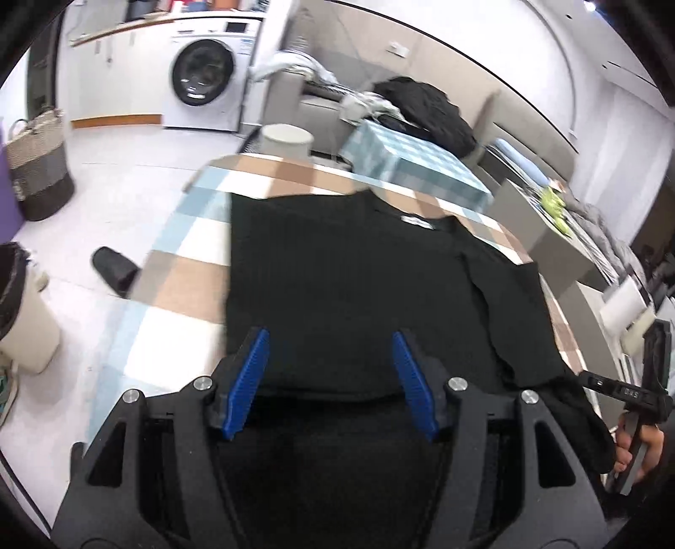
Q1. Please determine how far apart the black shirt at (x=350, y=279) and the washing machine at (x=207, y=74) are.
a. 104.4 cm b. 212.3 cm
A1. b

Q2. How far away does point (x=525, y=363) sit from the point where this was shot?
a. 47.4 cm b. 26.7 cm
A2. b

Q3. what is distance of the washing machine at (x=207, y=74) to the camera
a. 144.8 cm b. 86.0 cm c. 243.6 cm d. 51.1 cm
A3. a

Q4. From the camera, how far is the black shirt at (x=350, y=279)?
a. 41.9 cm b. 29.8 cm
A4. b

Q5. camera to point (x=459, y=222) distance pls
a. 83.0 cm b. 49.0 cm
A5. b

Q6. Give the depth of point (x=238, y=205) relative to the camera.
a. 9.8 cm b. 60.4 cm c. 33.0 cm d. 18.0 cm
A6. c

